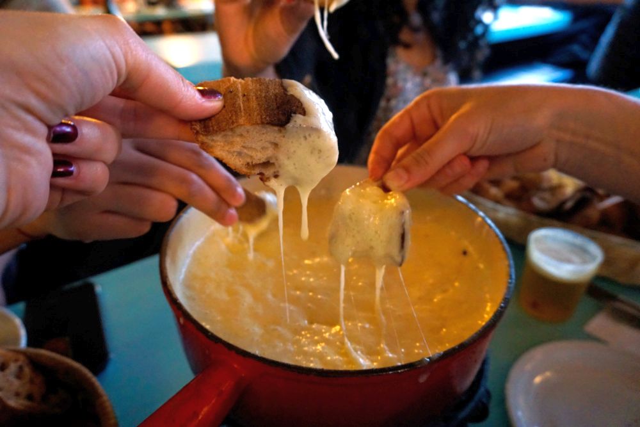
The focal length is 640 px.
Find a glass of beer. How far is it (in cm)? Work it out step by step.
Position in the image: (557, 272)
Edge pixels: (539, 318), (573, 232)
Span in pixels = sqrt((573 - 539)^2 + (318 - 232)^2) = 92 px
Actual span: about 7.5 cm
Depth = focal length * actual span / span in pixels = 640 * 7.5 / 92 = 52.2 cm
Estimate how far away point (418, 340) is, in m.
0.406
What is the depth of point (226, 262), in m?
0.468
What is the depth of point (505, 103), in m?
0.485
